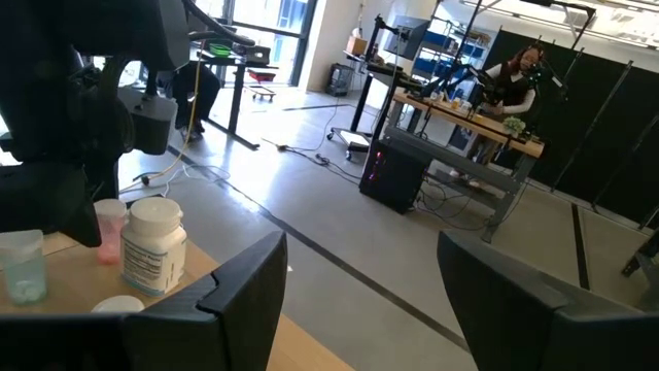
Along the camera's viewing axis, the white bottle near 154,236 is 28.3 centimeters out.
The physical length of the white bottle near 154,236 comes to roughly 9.0 centimeters.
